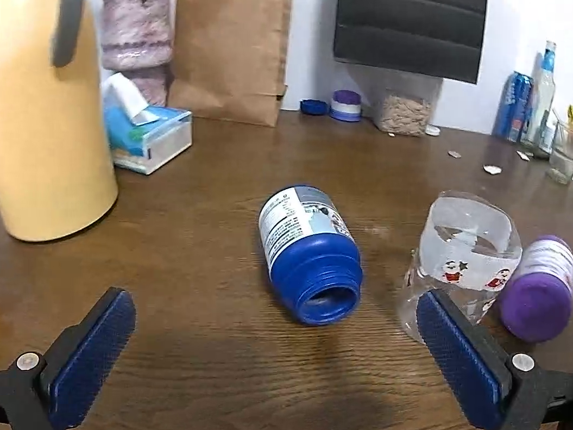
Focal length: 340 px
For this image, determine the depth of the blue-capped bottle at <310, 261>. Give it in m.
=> 0.196 metres
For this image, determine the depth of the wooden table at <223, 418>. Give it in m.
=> 0.155 metres
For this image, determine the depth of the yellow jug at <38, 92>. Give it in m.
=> 0.203 metres
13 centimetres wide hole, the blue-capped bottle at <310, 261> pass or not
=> yes
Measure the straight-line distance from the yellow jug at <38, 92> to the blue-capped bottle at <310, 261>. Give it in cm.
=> 23.5 centimetres
